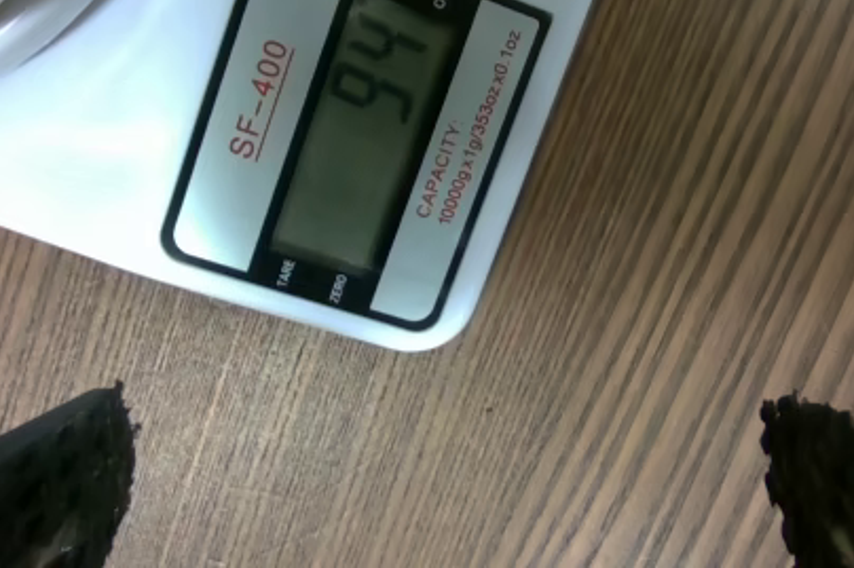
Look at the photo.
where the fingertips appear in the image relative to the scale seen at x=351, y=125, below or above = below
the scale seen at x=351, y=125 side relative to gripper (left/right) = left
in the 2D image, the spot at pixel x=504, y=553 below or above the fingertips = below
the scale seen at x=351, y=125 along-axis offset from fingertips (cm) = 5.1
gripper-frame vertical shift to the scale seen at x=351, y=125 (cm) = up: 2.6
